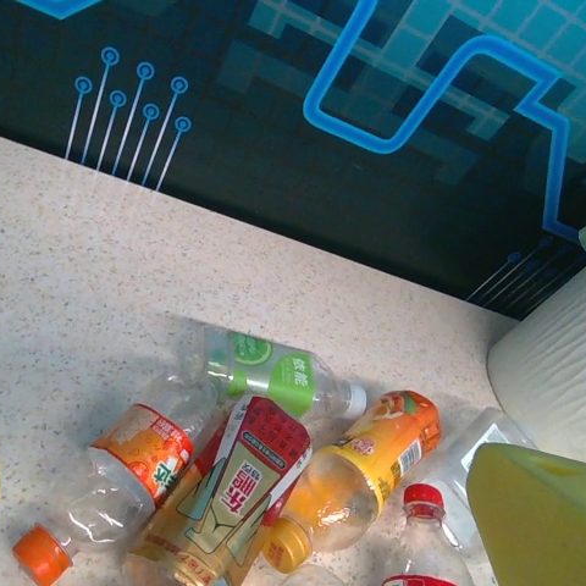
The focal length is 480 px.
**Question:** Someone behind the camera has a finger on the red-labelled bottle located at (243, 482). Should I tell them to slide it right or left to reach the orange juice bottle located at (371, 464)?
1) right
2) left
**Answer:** 1

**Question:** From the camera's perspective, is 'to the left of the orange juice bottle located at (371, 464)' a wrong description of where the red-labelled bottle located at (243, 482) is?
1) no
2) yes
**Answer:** 1

